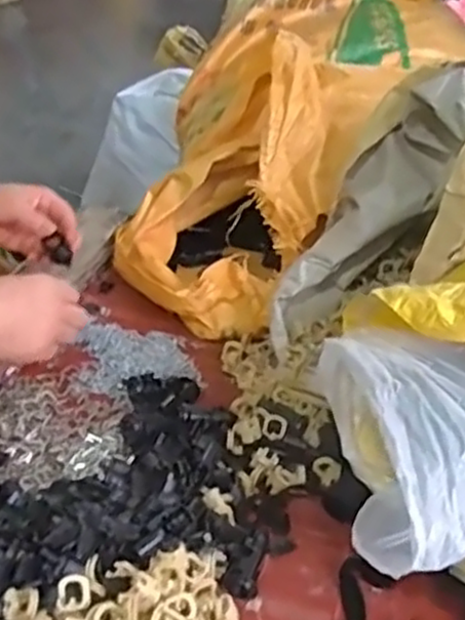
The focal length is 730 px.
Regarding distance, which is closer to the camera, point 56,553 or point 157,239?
point 56,553

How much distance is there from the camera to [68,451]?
641 mm

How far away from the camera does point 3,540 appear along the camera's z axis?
20.78 inches

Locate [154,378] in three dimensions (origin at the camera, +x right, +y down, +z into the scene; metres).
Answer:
(-0.079, 0.070, 0.737)

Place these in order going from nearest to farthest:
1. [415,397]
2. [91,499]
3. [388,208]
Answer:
[415,397] < [91,499] < [388,208]

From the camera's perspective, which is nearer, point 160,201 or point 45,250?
point 45,250

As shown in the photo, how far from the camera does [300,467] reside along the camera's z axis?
0.647m

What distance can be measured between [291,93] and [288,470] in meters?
0.434

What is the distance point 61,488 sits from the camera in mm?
598

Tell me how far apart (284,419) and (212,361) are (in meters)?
0.137

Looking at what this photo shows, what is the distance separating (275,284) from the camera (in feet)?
2.614

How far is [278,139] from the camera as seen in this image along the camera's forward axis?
839 millimetres

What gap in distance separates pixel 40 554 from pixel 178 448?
15.9 centimetres

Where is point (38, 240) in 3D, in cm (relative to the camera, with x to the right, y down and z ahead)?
(-21.2, -7.5, 81.5)

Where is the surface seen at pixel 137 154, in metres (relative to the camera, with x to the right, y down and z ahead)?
(-0.163, -0.264, 1.282)

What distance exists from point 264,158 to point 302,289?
15.8 centimetres

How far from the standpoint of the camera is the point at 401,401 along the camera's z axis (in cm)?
50.9

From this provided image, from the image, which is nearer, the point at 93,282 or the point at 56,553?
the point at 56,553

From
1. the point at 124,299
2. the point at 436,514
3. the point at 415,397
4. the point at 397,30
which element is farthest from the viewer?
the point at 397,30

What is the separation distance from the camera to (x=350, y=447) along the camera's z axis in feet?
2.024

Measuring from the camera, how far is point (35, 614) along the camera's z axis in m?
0.485

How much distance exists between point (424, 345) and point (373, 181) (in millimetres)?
282

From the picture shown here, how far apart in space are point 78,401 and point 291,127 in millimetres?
385
